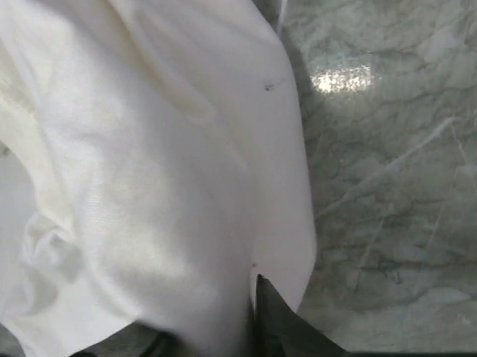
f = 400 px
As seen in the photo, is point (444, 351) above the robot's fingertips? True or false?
false

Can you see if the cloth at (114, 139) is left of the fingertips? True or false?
true

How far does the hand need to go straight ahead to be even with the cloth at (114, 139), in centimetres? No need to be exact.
1

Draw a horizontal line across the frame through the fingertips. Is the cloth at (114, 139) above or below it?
above

